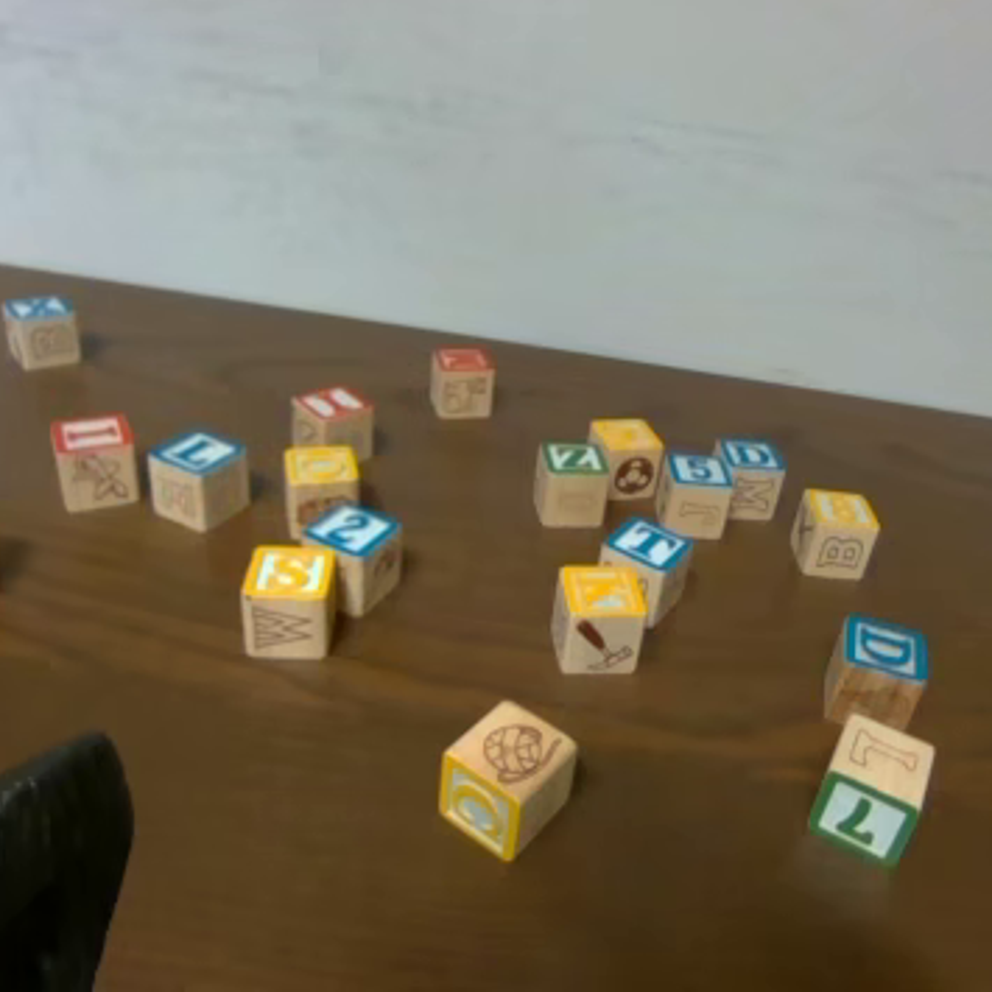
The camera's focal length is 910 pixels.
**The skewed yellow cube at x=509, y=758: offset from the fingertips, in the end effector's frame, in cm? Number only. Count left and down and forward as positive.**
[2.1, 11.6, 14.1]

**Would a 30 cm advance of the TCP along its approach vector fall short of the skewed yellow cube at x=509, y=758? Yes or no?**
no

